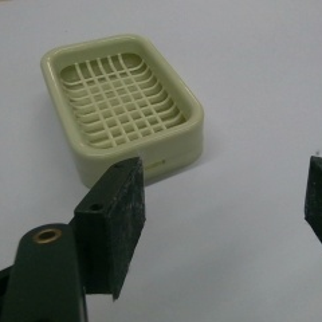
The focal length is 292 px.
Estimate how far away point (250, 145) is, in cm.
21.3
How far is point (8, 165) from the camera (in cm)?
18.7
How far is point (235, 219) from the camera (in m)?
0.174
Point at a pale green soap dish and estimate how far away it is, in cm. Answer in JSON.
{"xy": [125, 109], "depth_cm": 20.4}
